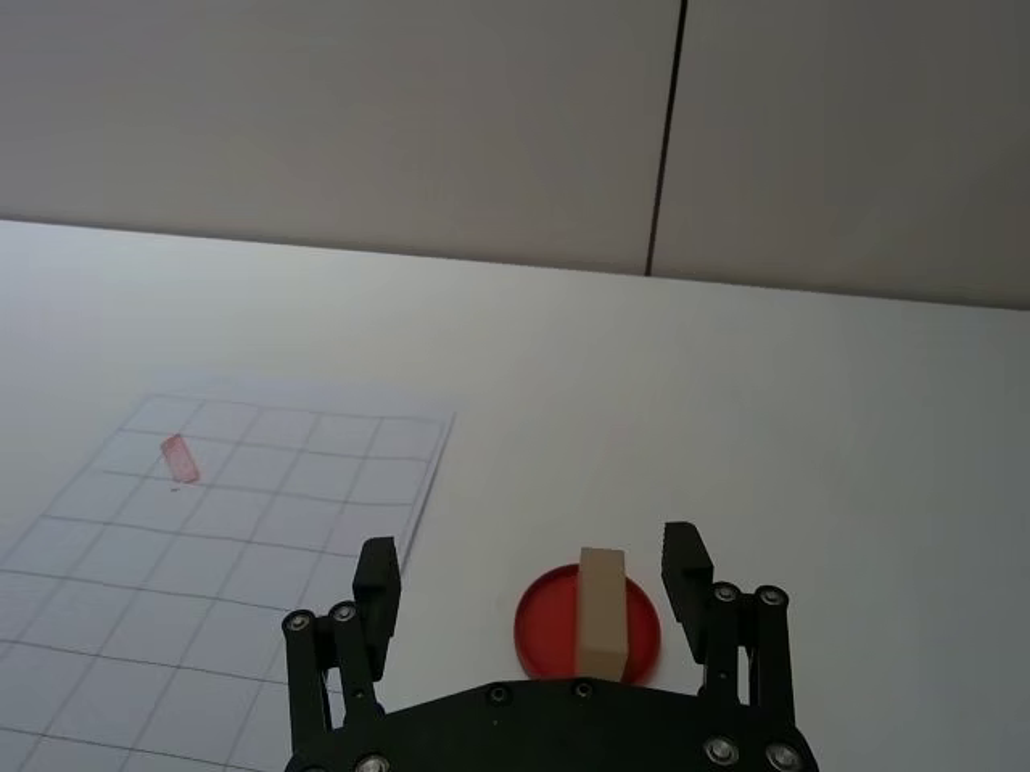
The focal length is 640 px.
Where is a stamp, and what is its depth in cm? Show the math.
Pixel: (599, 611)
Endpoints: (576, 614), (626, 614)
Size in the image = 626 - 576 = 50 px
Physical size ≈ 1.9 cm
Distance from the camera = focal length × physical size / size in the image = 640 × 1.9 / 50 = 24.3 cm
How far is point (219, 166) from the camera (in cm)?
52.1
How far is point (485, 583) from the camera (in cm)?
30.6
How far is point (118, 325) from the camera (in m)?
0.461
